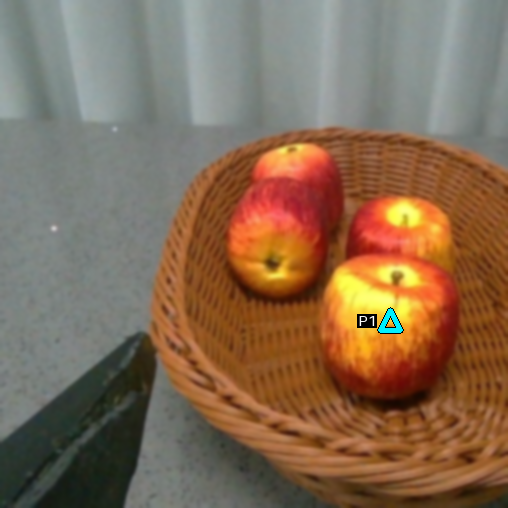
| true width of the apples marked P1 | 6.3 cm |
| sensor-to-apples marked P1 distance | 22.8 cm |
